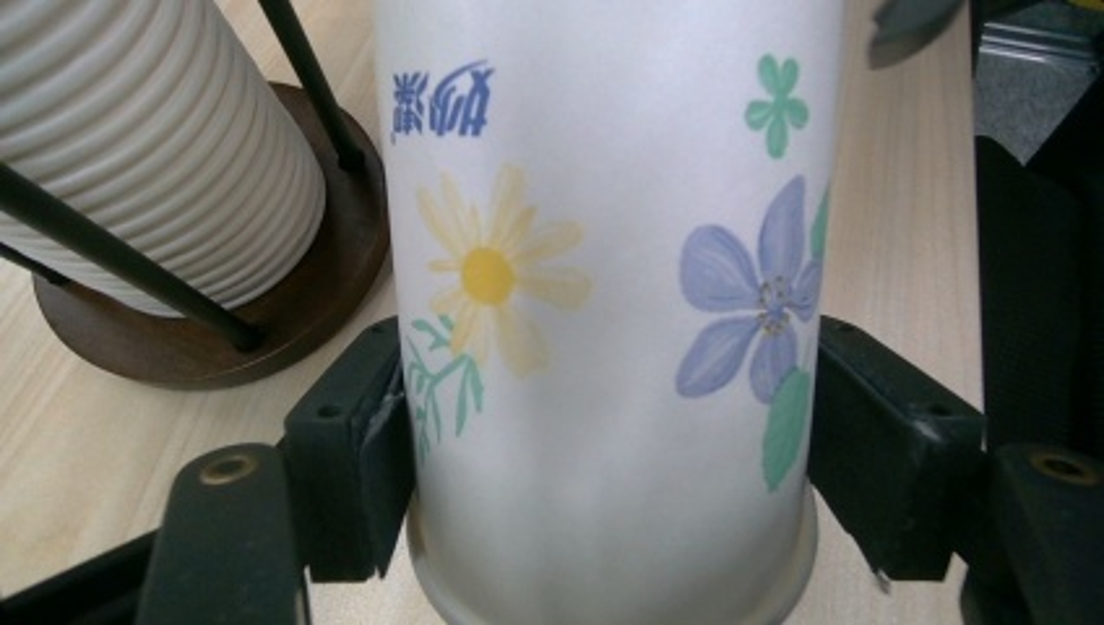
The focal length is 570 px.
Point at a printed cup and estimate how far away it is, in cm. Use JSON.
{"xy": [607, 128], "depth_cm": 4.7}
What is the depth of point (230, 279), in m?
0.152
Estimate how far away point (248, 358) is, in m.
0.159
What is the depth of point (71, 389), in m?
0.166
